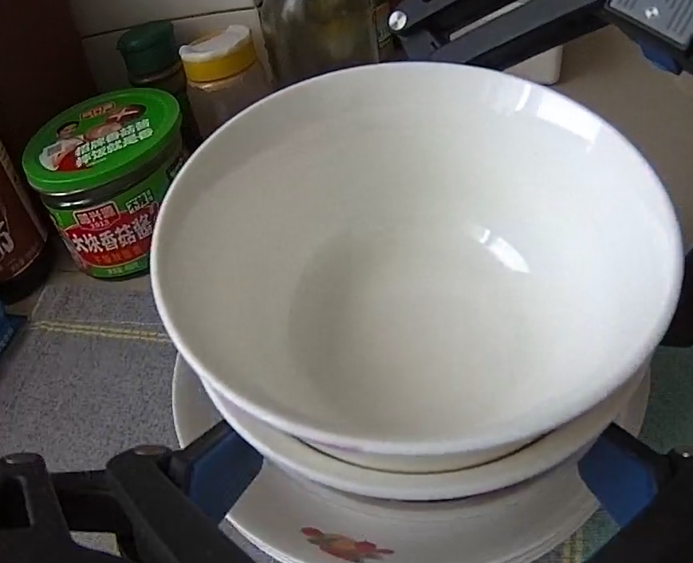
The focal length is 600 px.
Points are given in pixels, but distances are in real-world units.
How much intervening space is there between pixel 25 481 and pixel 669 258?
122 millimetres

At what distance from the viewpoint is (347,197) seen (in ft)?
0.521

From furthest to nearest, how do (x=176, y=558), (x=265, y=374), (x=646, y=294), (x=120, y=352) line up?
(x=120, y=352)
(x=265, y=374)
(x=646, y=294)
(x=176, y=558)

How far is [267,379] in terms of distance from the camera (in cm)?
12.7

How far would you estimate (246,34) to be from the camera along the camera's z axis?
1.136 ft

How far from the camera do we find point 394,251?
0.162m

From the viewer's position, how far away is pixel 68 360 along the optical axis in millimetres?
307

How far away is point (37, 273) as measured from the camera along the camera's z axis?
35.7 cm

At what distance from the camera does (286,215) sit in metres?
0.150

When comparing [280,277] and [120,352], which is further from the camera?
[120,352]

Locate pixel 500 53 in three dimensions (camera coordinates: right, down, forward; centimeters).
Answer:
(4.5, -6.8, 16.4)

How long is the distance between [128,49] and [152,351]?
0.200 meters

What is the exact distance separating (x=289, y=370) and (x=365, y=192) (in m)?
0.054

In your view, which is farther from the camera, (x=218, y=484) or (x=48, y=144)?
(x=48, y=144)

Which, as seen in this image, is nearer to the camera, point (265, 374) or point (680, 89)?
point (265, 374)

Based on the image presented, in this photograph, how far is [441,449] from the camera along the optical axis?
84mm

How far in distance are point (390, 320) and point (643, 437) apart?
14.1cm

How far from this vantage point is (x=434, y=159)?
6.24 inches

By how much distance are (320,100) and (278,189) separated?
0.084 feet

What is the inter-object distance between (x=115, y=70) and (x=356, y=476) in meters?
0.408

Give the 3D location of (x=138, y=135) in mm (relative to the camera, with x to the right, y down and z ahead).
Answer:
(-120, -82, 319)

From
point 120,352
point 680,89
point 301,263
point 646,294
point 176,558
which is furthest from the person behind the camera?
point 680,89

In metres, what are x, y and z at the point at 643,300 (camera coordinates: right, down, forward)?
(0.058, 0.004, 0.106)
